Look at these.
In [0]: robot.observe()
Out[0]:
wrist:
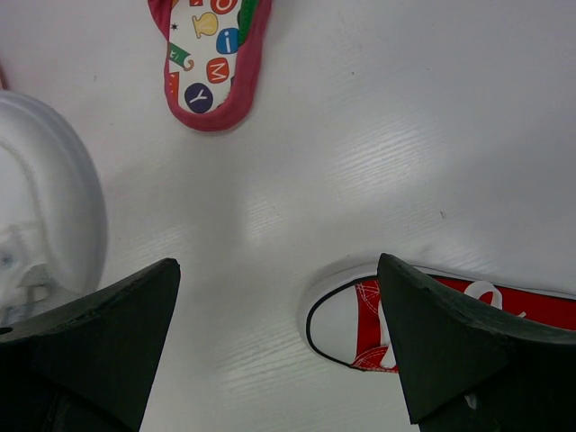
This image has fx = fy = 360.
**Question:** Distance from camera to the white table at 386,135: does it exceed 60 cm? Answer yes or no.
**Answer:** No.

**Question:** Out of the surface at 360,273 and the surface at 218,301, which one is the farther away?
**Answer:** The surface at 218,301.

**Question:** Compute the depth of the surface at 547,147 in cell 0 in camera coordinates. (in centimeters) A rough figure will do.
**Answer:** 30 cm.

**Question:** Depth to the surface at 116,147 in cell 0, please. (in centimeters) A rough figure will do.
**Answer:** 36 cm.

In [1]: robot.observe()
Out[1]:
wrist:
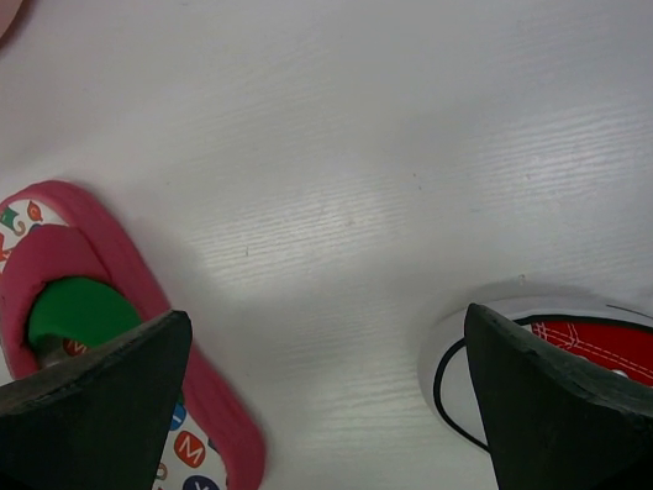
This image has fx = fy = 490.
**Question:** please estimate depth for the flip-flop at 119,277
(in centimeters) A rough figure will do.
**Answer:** 31 cm.

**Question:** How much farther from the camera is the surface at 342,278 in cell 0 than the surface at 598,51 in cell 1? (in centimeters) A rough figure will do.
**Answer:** 5 cm.

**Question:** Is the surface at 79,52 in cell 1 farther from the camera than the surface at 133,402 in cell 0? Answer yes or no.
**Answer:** Yes.

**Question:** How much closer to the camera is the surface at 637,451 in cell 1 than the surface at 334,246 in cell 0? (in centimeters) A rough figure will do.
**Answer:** 27 cm.

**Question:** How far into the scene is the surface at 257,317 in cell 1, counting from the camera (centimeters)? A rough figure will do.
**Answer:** 31 cm.

